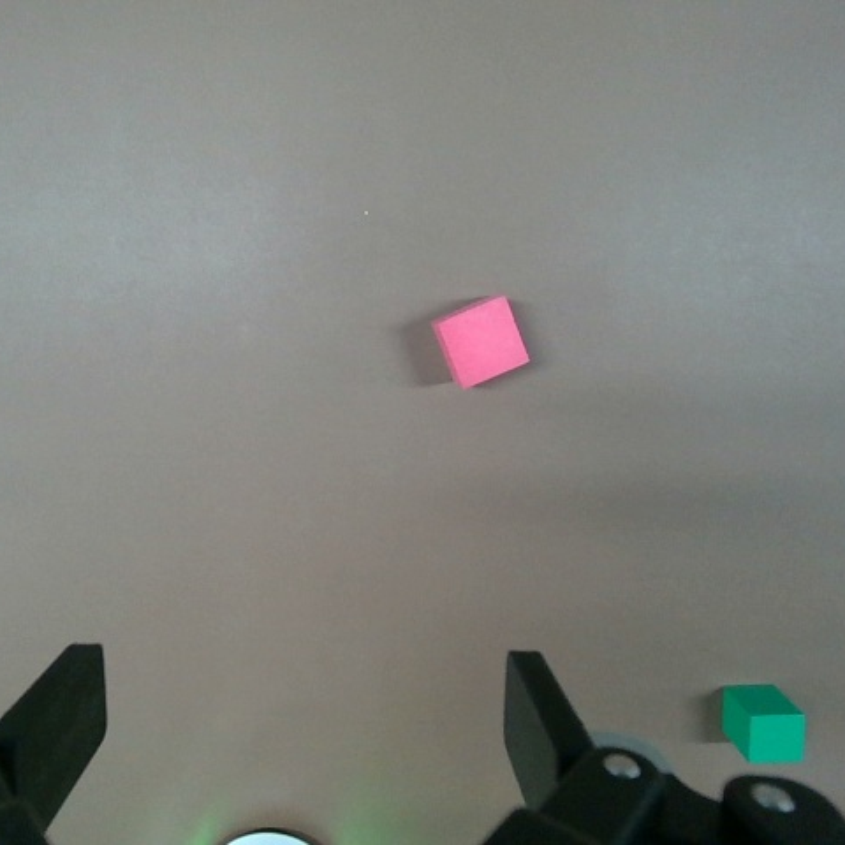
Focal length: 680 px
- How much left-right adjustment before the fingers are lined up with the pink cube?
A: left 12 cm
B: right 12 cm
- B
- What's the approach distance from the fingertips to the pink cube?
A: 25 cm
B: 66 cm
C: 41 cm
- C
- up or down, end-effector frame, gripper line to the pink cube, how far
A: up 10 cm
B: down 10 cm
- A
